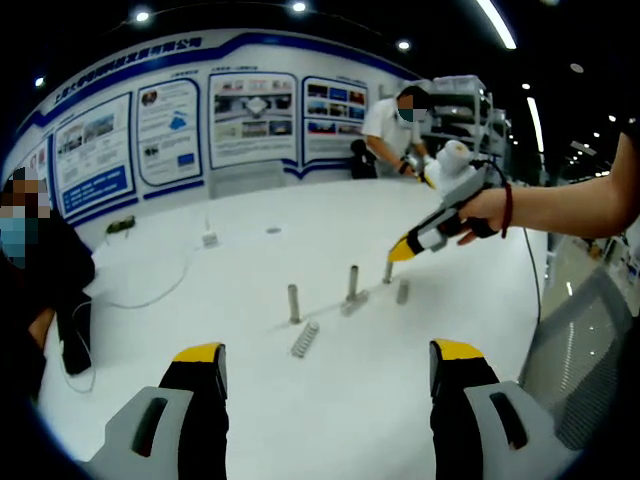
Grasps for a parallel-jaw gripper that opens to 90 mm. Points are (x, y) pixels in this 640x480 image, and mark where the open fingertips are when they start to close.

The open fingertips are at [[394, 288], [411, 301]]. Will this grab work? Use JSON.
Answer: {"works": false, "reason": "slips"}

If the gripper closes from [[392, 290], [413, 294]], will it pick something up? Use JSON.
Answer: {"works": true}

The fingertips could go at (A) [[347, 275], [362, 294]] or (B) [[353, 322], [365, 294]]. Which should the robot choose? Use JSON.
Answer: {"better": "A", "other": "misses"}

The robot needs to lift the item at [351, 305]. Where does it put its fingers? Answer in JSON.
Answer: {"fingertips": [[337, 279], [370, 291]]}

